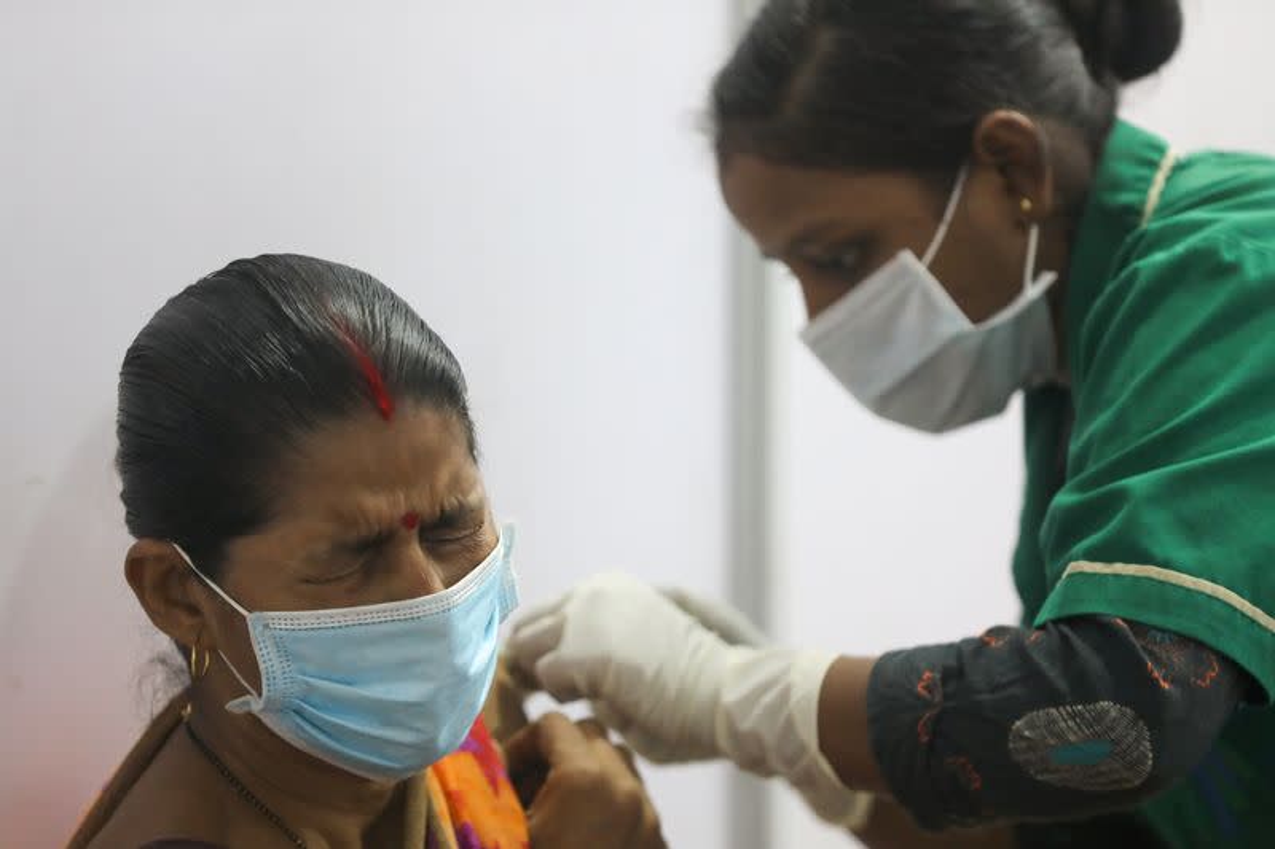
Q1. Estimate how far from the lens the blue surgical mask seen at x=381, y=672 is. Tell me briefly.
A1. Around 31.9 inches.

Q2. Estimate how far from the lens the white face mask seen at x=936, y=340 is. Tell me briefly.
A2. Around 39.5 inches.

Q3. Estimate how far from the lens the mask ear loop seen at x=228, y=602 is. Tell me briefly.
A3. Around 31.6 inches.

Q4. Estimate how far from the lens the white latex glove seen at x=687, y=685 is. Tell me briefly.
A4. Around 40.2 inches.

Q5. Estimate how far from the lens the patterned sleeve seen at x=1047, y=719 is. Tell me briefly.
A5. Around 34.1 inches.

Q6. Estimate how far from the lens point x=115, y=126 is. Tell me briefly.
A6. Around 34.9 inches.

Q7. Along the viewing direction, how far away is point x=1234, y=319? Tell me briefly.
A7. 34.7 inches from the camera.

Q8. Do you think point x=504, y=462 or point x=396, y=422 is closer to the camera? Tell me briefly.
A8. Point x=396, y=422 is closer to the camera.

